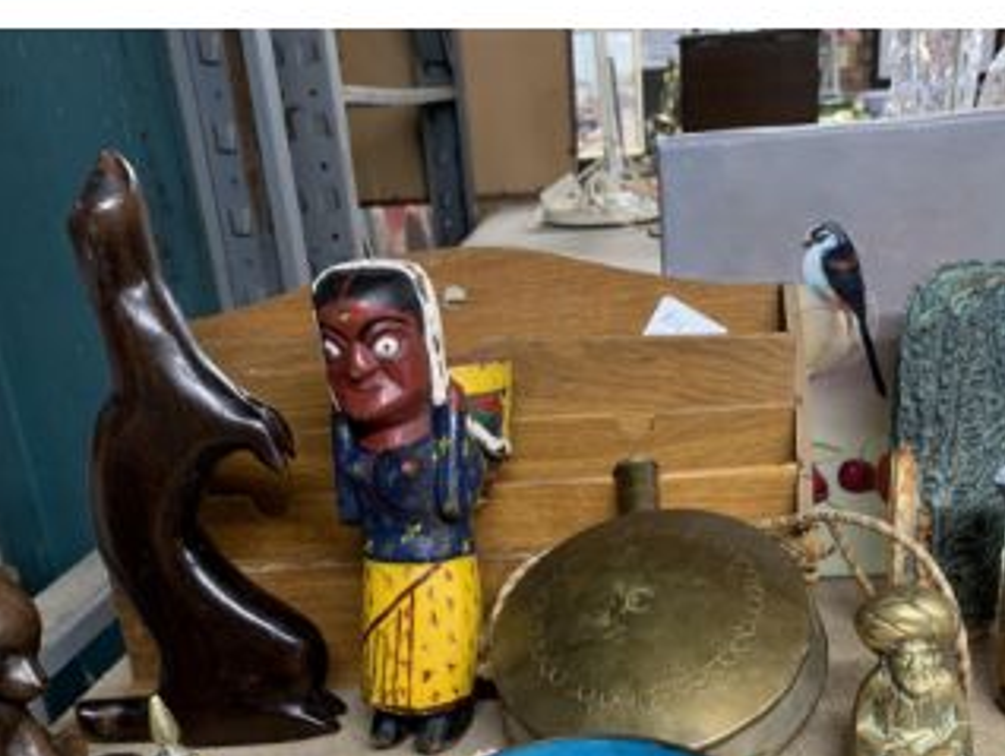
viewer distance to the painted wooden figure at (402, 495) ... 0.740 meters
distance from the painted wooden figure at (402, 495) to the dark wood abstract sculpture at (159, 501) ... 0.107 meters
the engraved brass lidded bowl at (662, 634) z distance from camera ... 0.723 meters
